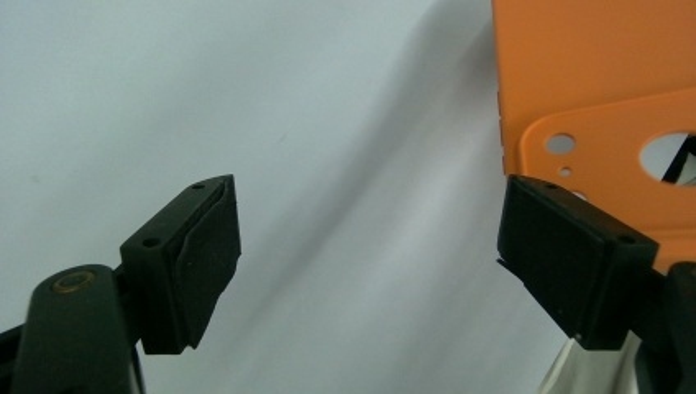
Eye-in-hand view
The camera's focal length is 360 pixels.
Question: What is the depth value of the point at (x=212, y=327)?
A: 171 millimetres
B: 49 millimetres
C: 26 millimetres
D: 92 millimetres
Answer: A

Question: which one is more distant the point at (x=146, y=112) or the point at (x=668, y=194)
A: the point at (x=146, y=112)
B: the point at (x=668, y=194)
Answer: A

Question: Give the depth of the point at (x=253, y=229) relative to the camera.
A: 376 millimetres
B: 178 millimetres
Answer: B

Question: Estimate depth: the point at (x=186, y=164).
A: 114 millimetres
B: 174 millimetres
C: 265 millimetres
Answer: B

Question: Please tell me the depth of the point at (x=376, y=110) as seen from the camera.
A: 99 millimetres
B: 196 millimetres
C: 50 millimetres
D: 387 millimetres
Answer: B

